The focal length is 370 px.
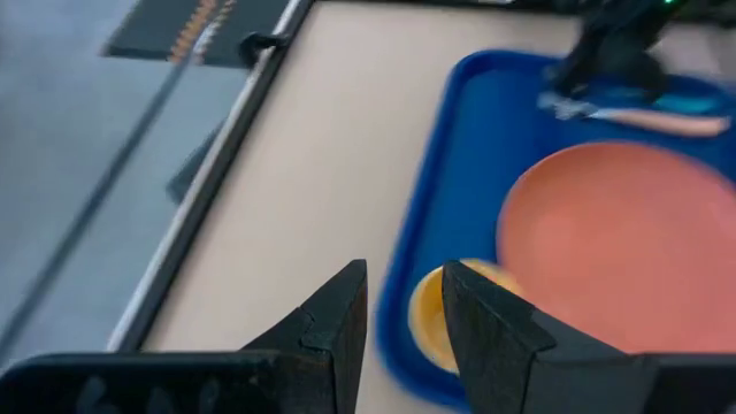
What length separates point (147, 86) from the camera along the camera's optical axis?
1892mm

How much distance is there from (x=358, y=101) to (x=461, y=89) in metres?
0.15

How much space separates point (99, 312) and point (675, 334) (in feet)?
5.37

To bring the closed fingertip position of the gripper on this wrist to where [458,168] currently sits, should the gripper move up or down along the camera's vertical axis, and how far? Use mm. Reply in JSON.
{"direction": "up", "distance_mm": 72}

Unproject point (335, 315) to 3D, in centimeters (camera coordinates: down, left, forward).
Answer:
(2.0, 0.7, 7.0)

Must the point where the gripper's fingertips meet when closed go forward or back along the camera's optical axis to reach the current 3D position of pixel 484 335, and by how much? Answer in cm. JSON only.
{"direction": "back", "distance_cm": 3.5}

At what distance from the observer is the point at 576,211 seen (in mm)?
399

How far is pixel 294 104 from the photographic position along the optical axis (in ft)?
1.81

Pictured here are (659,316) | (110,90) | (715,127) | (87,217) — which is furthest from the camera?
(110,90)

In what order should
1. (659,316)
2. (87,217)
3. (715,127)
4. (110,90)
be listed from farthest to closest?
(110,90) → (87,217) → (715,127) → (659,316)

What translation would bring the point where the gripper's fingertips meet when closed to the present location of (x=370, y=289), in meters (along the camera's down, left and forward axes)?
(0.067, 0.011, 0.300)

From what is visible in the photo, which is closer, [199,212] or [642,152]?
[642,152]

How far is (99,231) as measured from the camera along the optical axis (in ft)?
4.97

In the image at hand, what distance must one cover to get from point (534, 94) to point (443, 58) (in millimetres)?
144

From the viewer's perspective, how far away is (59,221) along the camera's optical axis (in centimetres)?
156.6

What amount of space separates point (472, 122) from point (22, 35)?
2939 mm

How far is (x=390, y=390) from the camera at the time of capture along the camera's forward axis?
362 mm

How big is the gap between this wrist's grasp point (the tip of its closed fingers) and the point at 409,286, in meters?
0.30

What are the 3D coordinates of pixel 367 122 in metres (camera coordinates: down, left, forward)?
(-0.123, 0.005, 0.517)

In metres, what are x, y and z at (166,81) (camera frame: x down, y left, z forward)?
(-0.668, 1.055, 1.899)

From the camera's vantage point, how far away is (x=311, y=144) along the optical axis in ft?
1.68

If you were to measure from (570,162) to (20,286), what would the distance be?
1924 millimetres

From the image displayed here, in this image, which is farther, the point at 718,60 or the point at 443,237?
the point at 718,60

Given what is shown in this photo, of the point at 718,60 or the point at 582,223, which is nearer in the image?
the point at 582,223

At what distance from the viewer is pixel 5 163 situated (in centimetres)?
174.3

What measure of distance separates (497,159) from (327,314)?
1.417ft

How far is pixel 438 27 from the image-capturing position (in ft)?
1.93
